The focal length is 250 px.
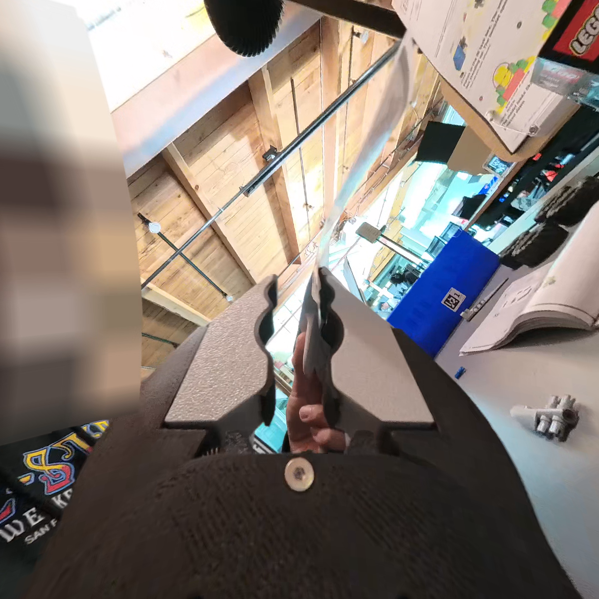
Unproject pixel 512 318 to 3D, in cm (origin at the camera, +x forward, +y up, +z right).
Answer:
(27.3, -2.1, 23.1)

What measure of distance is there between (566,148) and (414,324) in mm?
2183

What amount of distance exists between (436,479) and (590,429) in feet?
0.460

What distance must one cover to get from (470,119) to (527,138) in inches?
4.50

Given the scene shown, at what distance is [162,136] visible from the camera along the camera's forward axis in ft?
5.520

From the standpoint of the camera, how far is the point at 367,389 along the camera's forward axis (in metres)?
0.071

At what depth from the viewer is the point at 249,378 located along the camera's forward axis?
74 millimetres

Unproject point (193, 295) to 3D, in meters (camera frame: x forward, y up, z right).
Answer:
(4.136, 0.064, -1.743)

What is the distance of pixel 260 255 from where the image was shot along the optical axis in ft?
16.263

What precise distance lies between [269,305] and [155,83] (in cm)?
237.6

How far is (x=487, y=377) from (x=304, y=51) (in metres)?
4.210

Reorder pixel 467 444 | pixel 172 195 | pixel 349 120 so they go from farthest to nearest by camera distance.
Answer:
pixel 349 120, pixel 172 195, pixel 467 444

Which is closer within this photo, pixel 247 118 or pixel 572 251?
pixel 572 251

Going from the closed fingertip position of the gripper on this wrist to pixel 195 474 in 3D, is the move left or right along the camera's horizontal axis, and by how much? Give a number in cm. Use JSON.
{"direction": "left", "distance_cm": 2.0}

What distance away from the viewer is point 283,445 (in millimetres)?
294

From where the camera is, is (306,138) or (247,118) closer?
(247,118)

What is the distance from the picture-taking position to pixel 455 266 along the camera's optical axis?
1.606 ft

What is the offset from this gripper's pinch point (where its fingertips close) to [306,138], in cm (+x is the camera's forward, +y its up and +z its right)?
(320.1, 213.2, 9.8)

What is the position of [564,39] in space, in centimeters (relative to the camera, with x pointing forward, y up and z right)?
(18.9, 19.5, 19.9)

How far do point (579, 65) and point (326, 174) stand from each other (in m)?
5.312

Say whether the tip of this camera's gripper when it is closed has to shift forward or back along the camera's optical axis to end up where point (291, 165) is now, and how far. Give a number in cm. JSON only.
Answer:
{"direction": "forward", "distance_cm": 393.6}

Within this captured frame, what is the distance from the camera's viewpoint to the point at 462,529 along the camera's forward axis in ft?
0.141

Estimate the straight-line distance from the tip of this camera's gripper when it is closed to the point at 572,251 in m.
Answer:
0.221

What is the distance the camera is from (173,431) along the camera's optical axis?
0.061 metres

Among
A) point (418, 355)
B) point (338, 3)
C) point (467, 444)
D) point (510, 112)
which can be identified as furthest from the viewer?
point (338, 3)

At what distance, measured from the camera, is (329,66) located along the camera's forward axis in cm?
335.9
